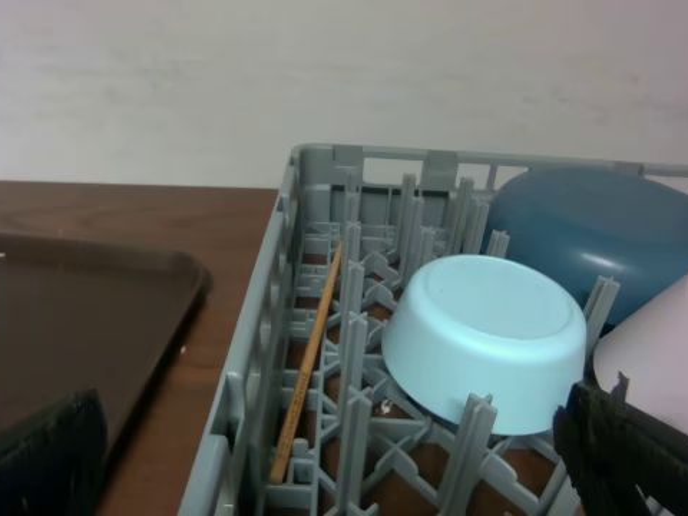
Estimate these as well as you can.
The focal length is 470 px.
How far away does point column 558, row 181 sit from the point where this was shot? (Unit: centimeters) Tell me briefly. From the lens, point column 558, row 181 is about 40.7 cm away.
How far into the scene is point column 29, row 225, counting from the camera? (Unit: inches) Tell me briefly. The z-distance from the camera to point column 29, row 225 is 19.1 in.
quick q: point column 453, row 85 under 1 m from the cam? yes
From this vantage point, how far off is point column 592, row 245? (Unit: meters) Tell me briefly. From where the picture was taken, point column 592, row 245 is about 0.332 m away.
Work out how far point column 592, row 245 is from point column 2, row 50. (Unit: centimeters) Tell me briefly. Point column 592, row 245 and point column 2, row 50 are 63.4 cm apart.
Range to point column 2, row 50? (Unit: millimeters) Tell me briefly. Looking through the camera, point column 2, row 50 is about 509 mm away.
